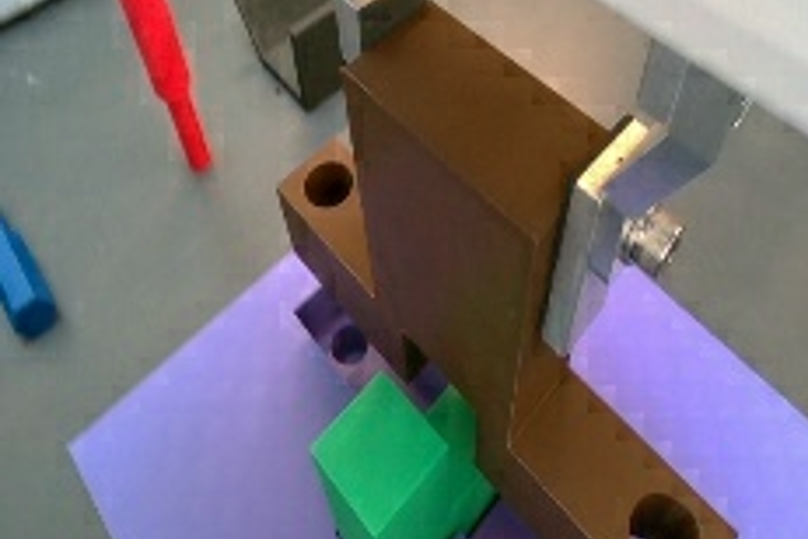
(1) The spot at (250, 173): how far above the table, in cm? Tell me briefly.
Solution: Relative to the table, the height of the spot at (250, 173) is 0.0 cm.
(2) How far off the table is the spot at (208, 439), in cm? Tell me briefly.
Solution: The spot at (208, 439) is 5.4 cm above the table.
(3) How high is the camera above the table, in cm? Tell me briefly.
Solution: The camera is 25.9 cm above the table.
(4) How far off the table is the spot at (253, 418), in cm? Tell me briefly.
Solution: Relative to the table, the height of the spot at (253, 418) is 5.4 cm.
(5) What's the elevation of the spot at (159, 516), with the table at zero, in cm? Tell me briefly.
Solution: Measured up from the table, the spot at (159, 516) is at 5.4 cm.
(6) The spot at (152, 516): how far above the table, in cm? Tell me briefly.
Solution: Measured up from the table, the spot at (152, 516) is at 5.4 cm.
